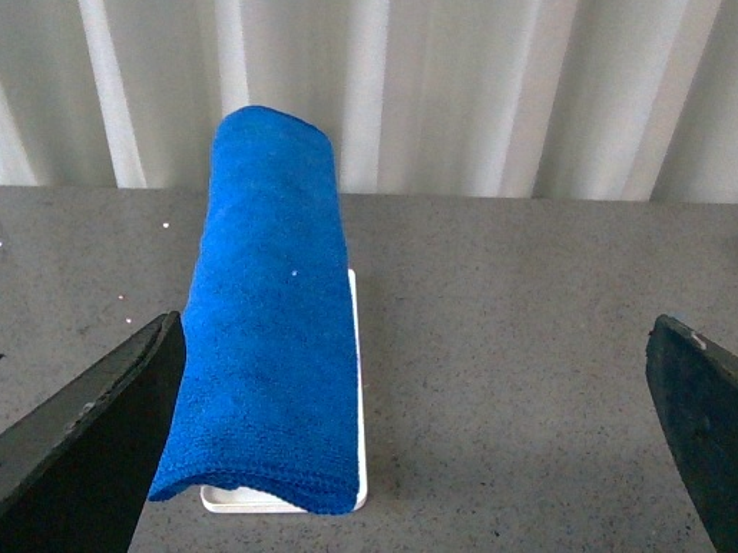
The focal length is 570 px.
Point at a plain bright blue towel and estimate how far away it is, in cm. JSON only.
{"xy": [267, 401], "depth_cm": 26.7}
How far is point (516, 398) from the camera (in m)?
0.45
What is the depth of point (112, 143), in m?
0.68
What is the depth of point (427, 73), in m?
0.66
